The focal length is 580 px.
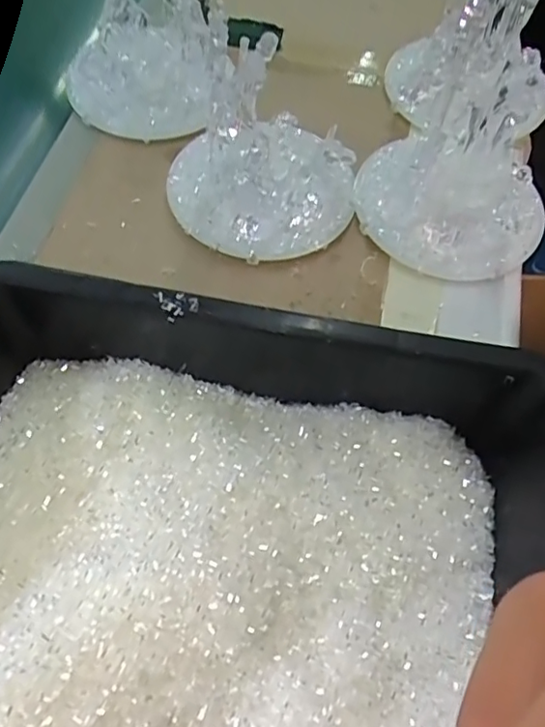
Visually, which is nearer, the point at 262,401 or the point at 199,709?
the point at 199,709

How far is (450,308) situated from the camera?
373 millimetres

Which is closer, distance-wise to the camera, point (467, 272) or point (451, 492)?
point (451, 492)

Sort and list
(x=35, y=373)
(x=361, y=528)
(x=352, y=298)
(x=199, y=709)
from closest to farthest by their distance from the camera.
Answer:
(x=199, y=709) → (x=361, y=528) → (x=35, y=373) → (x=352, y=298)

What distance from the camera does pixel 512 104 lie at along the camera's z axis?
360 millimetres

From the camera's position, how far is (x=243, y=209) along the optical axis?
0.377 m

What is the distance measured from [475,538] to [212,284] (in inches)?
8.61

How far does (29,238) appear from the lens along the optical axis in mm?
386

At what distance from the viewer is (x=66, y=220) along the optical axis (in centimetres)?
39.7

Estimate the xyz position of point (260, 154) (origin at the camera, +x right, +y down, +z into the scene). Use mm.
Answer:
(-7, -125, 348)

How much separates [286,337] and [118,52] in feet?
1.098

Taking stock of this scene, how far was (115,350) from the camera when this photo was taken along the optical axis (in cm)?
29.1

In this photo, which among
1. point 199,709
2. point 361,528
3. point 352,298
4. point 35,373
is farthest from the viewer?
point 352,298

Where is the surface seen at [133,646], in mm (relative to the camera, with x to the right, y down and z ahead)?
(-55, 111, 229)

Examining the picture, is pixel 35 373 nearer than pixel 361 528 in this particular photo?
No

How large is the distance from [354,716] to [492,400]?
5.77 inches

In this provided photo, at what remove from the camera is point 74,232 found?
39.3 centimetres

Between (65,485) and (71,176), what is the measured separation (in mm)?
247

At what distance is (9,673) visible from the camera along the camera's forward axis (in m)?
0.212

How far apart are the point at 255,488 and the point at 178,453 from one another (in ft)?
0.133

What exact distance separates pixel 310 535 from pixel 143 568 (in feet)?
0.251

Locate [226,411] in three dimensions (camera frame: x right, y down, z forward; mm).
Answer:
(-23, 24, 293)

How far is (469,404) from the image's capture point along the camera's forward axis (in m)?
0.271
